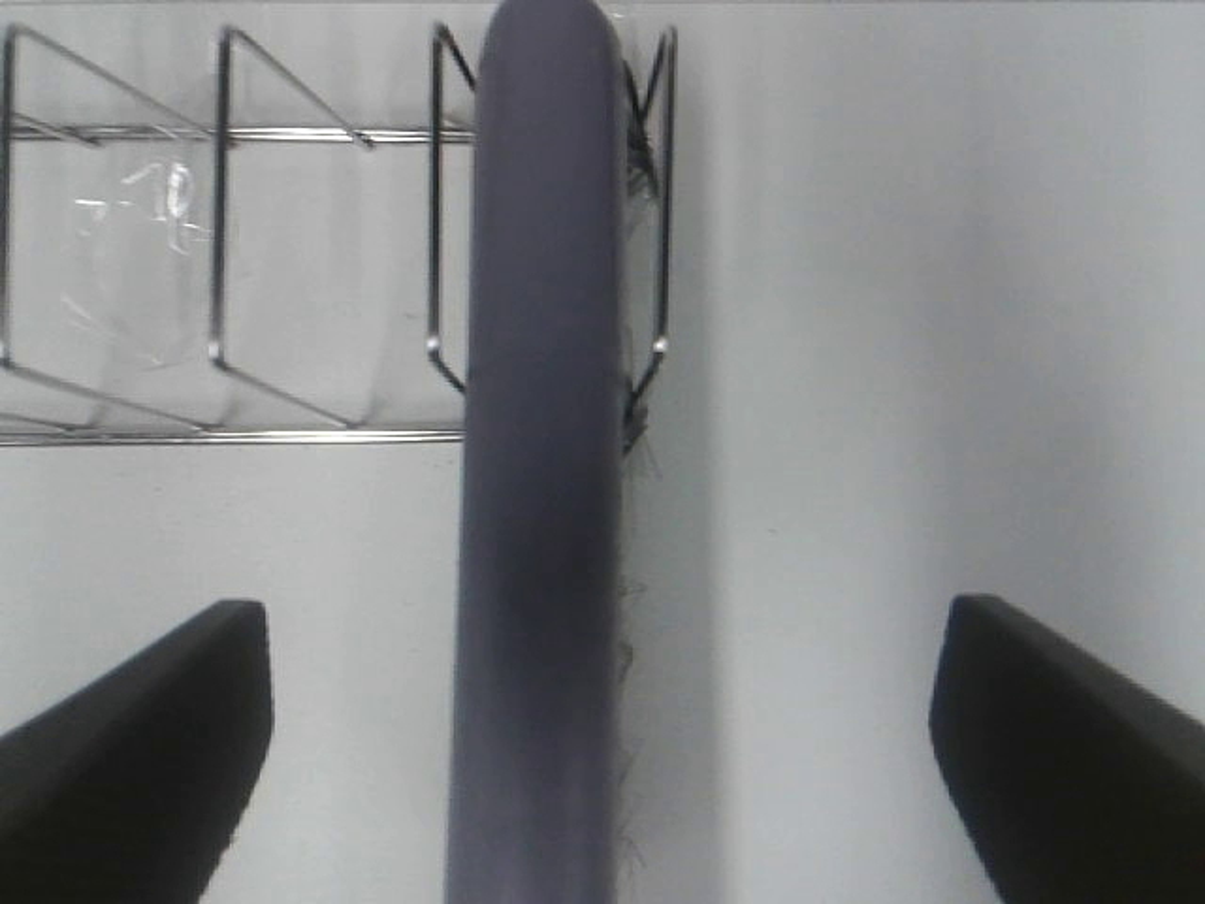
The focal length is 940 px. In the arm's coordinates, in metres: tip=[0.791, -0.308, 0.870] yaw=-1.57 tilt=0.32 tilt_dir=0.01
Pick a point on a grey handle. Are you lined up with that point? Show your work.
Grey handle: pixel (541, 473)
Spot straight below the gripper: (600, 603)
Error right in the picture ≈ -0.010 m
Error up in the picture ≈ 0.021 m
Picture right, in the arm's axes = (cos(yaw), sin(yaw)) = (cos(-1.57), sin(-1.57)) = (0.001, -1.000)
Picture up, in the arm's axes = (-sin(yaw), cos(yaw)) = (1.000, 0.001)
Move = error right × picture right + error up × picture up = -0.010 × (0.001, -1.000) + 0.021 × (1.000, 0.001) = (0.021, 0.010) m
Goal = tip + move = (0.791, -0.308) + (0.021, 0.010) = (0.812, -0.298) m
Distance to move = √(0.021² + 0.010²) = 0.023 m
Lined up (within 0.02 m)? 0.023 ≥ 0.02, so no
